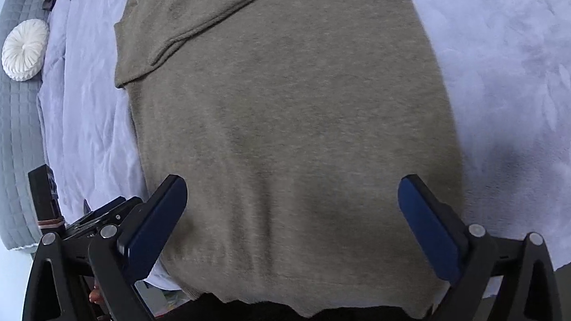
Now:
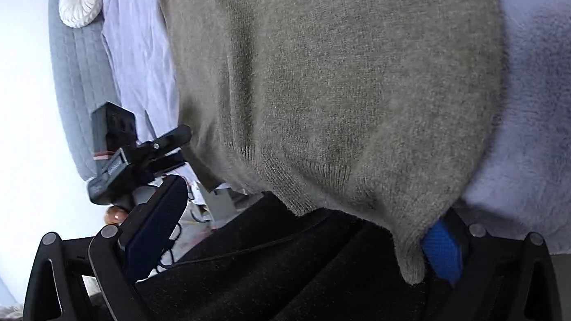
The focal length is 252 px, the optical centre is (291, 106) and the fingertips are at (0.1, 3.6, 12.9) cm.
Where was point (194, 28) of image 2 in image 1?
[182, 155]
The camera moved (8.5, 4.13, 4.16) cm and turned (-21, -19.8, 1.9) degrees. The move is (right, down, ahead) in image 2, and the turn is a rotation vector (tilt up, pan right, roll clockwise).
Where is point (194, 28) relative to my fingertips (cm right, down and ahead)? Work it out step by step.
In image 1: (182, 155)
Lens distortion: small
Corrected for the turn = (182, 155) rotated by (21, 19.8, -1.9) degrees = (276, 62)
Shift in x = 276 − 194 = 82 px
Pixels from centre = 276 − 291 = -15 px
Depth = (focal length × move right − pixels from centre × move ahead) ÷ shift = (252 × 8.5 − (-15) × 4.16) ÷ 82 = (2142 − (-62.4)) ÷ 82 = 2204.4 ÷ 82 = 26.9 cm
Right of the camera ≈ -11.2 cm
Down from the camera ≈ -9.0 cm
From the fingertips = (right, down, depth) − fingertips = (-11.2, -9.0, 26.9) − (0.1, 3.6, 12.9) = (-11.3, -12.6, 14.0) cm
Would the fingertips close on that exact spot? no
